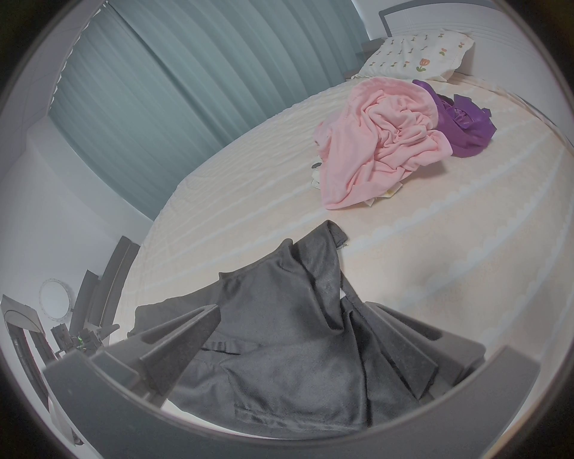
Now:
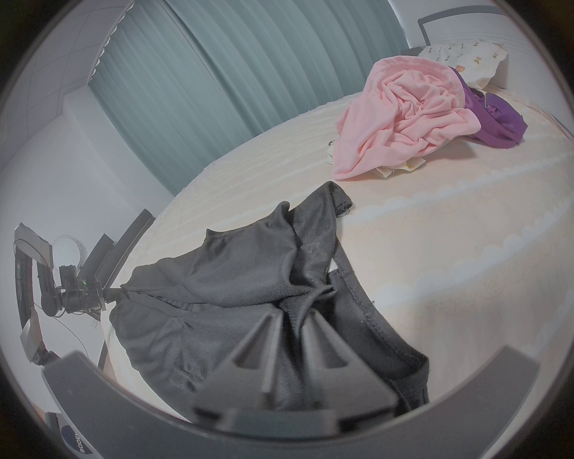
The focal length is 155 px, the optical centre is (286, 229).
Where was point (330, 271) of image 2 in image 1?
[341, 298]
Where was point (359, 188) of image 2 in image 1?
[349, 219]
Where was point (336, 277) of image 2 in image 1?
[346, 303]
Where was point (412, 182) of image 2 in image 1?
[392, 208]
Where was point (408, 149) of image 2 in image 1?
[389, 180]
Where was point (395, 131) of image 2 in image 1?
[375, 160]
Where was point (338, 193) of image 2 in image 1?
[335, 230]
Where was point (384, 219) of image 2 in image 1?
[374, 247]
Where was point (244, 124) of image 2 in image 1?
[212, 134]
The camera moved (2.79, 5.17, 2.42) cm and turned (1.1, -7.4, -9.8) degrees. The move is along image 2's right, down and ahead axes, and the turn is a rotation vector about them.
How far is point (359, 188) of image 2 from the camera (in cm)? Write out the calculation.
In image 1: (349, 219)
Lens distortion: small
Without the rotation = (349, 219) rotated by (-1.1, 7.4, 9.8) degrees = (374, 235)
Parallax in y = 235 - 188 = 47 px
Pixels from centre = 235 - 229 = 6 px
Depth = (focal length * move down - pixels from centre * move ahead) / parallax = (155 * 5.17 - 6 * 2.42) / 47 = (801.35 - 14.52) / 47 = 786.83 / 47 = 16.7 cm
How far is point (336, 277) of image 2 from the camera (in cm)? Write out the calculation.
In image 1: (346, 303)
Lens distortion: too large to triangulate
Depth: about 11.2 cm
